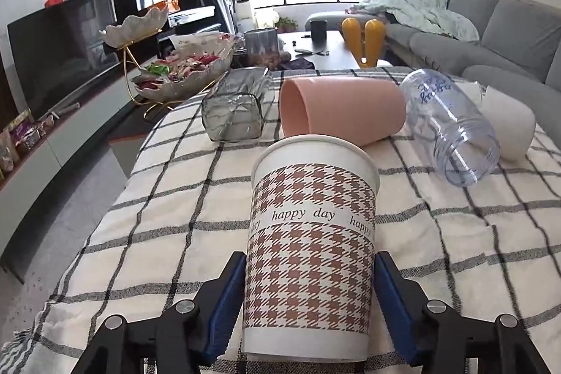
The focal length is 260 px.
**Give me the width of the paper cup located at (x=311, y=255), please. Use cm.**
5.5 cm.

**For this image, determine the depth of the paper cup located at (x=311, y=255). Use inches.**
3.7 in.

